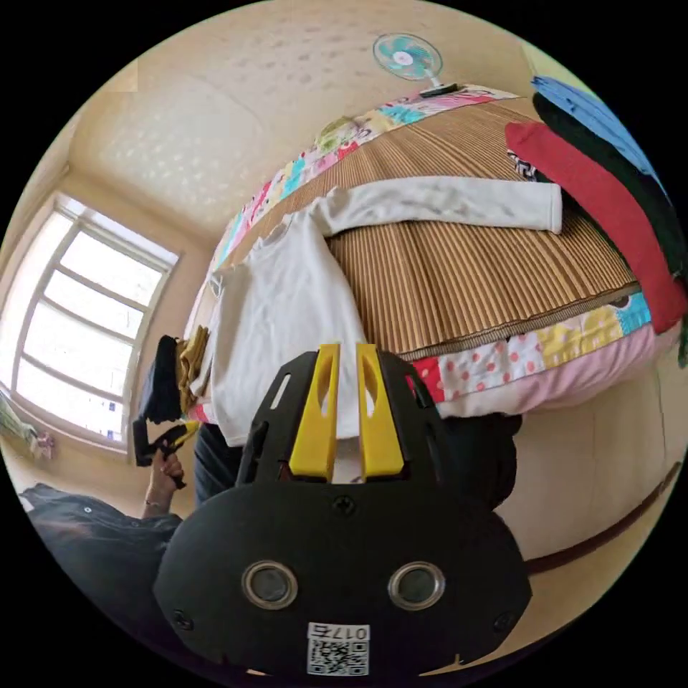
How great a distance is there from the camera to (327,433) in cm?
7.0

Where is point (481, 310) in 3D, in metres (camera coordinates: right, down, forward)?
(0.153, -0.044, 0.185)

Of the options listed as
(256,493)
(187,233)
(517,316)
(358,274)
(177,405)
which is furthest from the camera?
(187,233)

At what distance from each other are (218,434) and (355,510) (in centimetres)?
68.1

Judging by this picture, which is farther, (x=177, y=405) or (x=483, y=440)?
(x=177, y=405)

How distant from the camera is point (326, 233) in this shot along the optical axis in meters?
0.364

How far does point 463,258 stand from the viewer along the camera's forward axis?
213 millimetres

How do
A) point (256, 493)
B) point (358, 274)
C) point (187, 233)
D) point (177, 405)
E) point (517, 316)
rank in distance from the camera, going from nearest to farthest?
point (256, 493) → point (517, 316) → point (358, 274) → point (177, 405) → point (187, 233)

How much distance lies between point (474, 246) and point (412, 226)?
109 mm

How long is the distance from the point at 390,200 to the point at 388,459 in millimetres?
394

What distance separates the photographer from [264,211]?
0.839 metres

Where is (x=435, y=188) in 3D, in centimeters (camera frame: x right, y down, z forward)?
(15.6, -26.8, 24.7)

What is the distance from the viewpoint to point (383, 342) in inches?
9.58

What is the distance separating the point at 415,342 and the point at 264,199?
128.6 centimetres

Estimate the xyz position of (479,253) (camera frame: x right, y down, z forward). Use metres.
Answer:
(0.174, -0.123, 0.201)

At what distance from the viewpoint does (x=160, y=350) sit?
0.680 m

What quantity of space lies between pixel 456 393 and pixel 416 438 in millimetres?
155

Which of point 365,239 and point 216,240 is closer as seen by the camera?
point 365,239

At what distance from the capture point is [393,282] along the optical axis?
0.259 m

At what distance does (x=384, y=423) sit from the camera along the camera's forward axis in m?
0.073

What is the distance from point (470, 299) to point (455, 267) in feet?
0.171

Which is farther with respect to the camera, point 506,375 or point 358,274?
point 358,274

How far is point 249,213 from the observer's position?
1.079 metres
